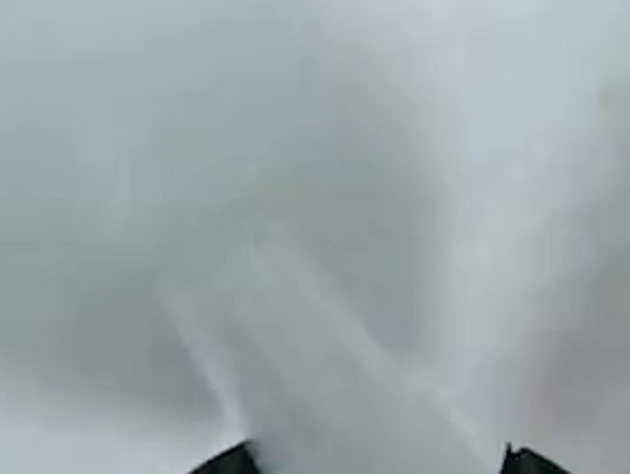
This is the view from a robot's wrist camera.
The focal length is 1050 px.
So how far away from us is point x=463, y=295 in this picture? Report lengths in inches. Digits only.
6.3
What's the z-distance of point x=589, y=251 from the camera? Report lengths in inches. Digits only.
6.5
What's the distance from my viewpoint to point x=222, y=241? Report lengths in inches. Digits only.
5.8
